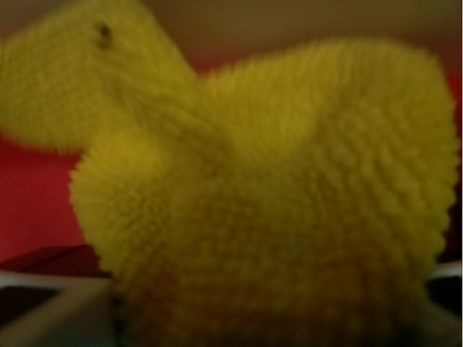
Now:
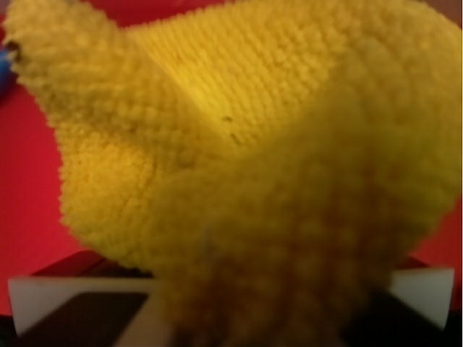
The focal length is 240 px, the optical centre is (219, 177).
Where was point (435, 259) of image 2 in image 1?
out of view
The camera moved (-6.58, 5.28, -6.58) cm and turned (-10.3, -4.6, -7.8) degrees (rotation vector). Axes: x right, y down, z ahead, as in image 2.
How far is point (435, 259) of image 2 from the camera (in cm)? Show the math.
In image 1: out of view, so can't triangulate
Depth ≈ 13.2 cm
